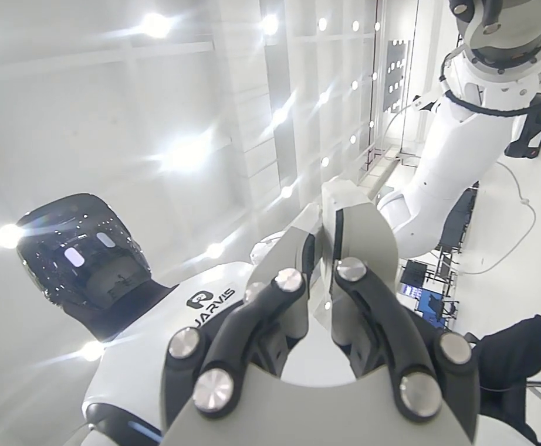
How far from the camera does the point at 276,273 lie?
3.64 inches

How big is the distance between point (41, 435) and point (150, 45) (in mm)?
3742

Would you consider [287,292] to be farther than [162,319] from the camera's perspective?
No

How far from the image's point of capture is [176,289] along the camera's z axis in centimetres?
45.4

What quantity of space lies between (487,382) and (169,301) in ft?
3.865

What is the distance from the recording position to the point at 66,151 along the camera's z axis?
2.302m

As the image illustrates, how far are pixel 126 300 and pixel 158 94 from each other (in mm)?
2821

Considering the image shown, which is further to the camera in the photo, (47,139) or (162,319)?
(47,139)

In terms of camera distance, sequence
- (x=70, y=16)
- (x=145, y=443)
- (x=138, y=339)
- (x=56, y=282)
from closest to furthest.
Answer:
(x=145, y=443) < (x=138, y=339) < (x=56, y=282) < (x=70, y=16)

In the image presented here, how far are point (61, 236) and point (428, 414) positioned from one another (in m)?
0.550

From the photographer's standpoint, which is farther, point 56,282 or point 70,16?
point 70,16

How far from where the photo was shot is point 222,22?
301.8 centimetres

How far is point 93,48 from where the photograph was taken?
7.111 ft

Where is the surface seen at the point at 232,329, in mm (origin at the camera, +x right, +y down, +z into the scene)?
(-9, 27, 76)

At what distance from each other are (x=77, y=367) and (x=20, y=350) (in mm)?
564

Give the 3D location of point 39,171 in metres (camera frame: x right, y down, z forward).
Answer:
(-1.734, -0.389, 2.204)

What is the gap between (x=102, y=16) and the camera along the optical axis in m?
2.137

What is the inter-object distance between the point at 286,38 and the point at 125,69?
2.430 metres

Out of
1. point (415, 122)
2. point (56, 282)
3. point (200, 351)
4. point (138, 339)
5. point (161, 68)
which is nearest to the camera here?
point (200, 351)

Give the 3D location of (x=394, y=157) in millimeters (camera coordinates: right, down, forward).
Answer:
(2814, -1492, 5895)

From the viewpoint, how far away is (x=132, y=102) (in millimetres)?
2543

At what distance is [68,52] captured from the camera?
2.063 meters

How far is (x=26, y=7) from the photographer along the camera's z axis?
70.12 inches
